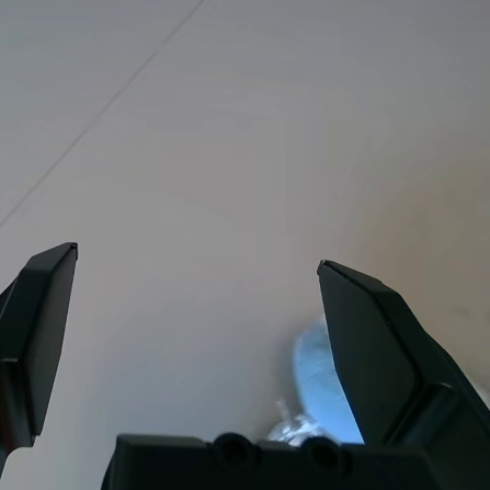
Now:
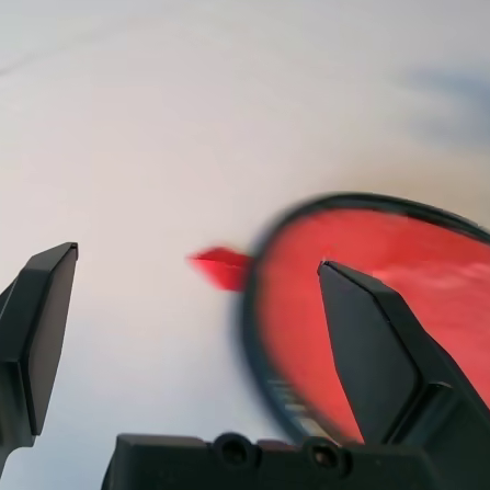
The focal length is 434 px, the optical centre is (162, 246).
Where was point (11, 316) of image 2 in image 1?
on the gripper
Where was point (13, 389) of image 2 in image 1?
on the gripper
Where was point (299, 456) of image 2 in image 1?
on the gripper
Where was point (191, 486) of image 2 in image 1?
on the gripper
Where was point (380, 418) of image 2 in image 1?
on the gripper
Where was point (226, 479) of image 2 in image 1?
on the gripper
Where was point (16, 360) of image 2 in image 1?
on the gripper
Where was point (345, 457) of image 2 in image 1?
on the gripper
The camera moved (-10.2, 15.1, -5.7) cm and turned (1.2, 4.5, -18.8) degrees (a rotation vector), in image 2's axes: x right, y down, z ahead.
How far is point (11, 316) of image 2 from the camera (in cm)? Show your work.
Match in image 1: it moves with the camera, so can't triangulate
Depth by eye ≈ 8.8 cm
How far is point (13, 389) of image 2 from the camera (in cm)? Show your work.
Match in image 1: it moves with the camera, so can't triangulate
Depth by eye ≈ 8.1 cm
